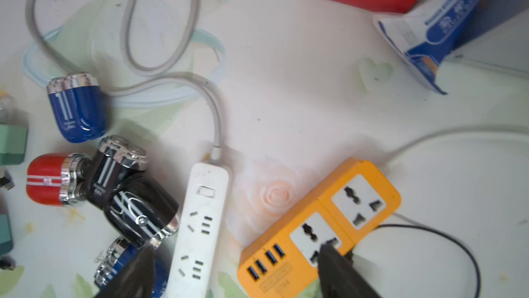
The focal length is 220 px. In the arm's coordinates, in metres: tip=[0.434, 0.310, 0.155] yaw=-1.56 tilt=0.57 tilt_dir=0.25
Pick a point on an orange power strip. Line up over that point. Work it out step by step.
Orange power strip: pixel (351, 202)
Going straight down, the gripper lands at: (257, 191)
Error right in the picture ≈ 0.087 m
Error up in the picture ≈ -0.002 m
Picture right, in the arm's axes = (cos(yaw), sin(yaw)) = (cos(-1.56), sin(-1.56)) = (0.011, -1.000)
Picture up, in the arm's axes = (-sin(yaw), cos(yaw)) = (1.000, 0.011)
Move = error right × picture right + error up × picture up = 0.087 × (0.011, -1.000) + (-0.002) × (1.000, 0.011) = (-0.001, -0.087) m
Goal = tip + move = (0.434, 0.310) + (-0.001, -0.087) = (0.433, 0.223) m
Distance to move = √((-0.001)² + (-0.087)²) = 0.087 m
Lined up to begin with (within 0.02 m)? 0.087 ≥ 0.02, so no
